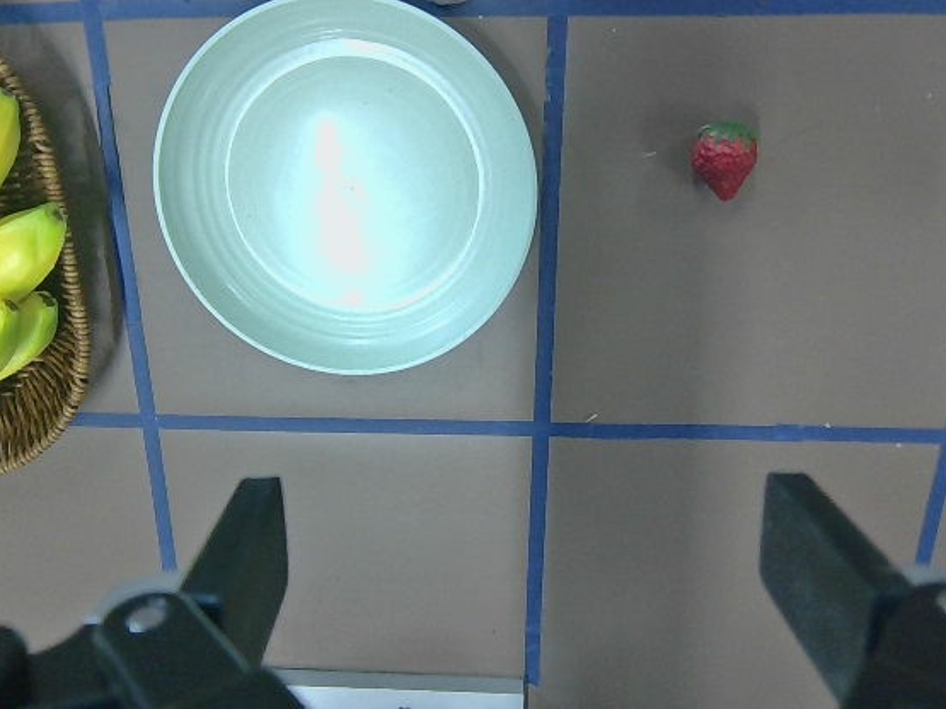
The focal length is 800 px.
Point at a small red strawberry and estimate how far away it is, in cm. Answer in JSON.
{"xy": [726, 147], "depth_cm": 39.4}
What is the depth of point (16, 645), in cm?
9.5
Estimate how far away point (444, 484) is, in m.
0.490
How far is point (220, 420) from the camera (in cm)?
48.3
